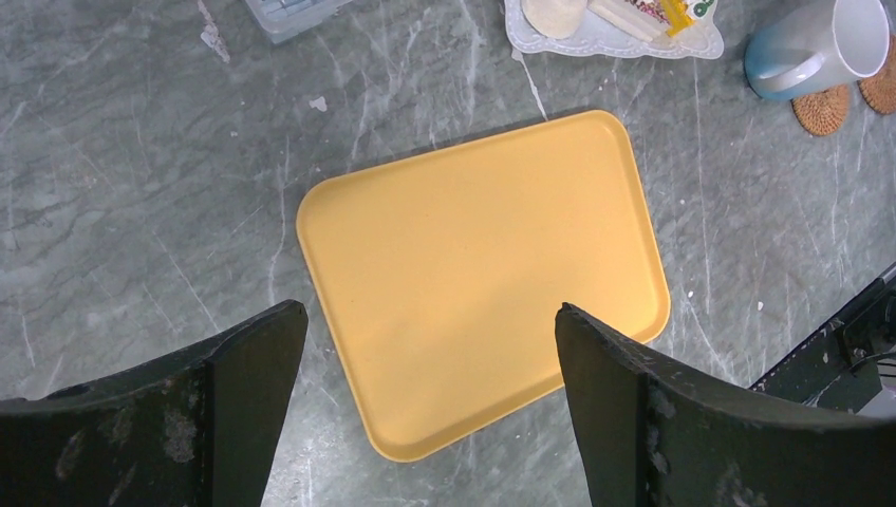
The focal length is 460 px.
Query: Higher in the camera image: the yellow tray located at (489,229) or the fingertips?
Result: the yellow tray located at (489,229)
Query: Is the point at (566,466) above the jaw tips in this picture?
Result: no
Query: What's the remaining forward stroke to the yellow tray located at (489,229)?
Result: 17.9 cm
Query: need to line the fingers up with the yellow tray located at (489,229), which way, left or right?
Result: right
